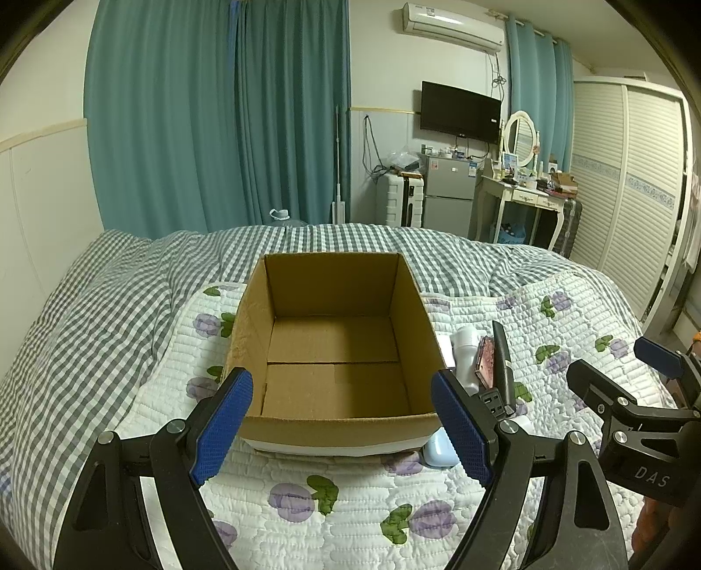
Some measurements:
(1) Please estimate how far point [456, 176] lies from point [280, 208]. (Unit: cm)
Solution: about 153.2 centimetres
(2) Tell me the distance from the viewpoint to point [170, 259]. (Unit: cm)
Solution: about 52.1 centimetres
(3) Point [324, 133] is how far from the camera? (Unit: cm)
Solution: about 193.8 centimetres
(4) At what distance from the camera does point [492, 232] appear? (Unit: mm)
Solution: about 1948 millimetres
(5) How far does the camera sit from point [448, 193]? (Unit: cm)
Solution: about 178.0 centimetres
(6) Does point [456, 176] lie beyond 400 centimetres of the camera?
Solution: no
